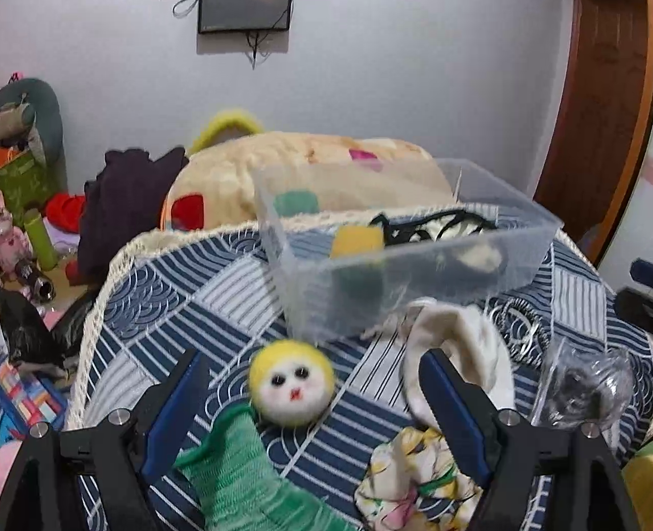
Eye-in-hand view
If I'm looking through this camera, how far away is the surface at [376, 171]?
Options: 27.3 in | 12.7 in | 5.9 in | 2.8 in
12.7 in
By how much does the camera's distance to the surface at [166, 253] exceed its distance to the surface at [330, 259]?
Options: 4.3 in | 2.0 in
4.3 in
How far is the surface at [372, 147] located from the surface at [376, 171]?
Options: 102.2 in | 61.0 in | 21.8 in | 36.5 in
21.8 in
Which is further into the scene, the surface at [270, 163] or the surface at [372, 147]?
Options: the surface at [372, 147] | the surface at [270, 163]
the surface at [372, 147]
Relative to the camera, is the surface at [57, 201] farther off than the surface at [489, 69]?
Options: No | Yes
No
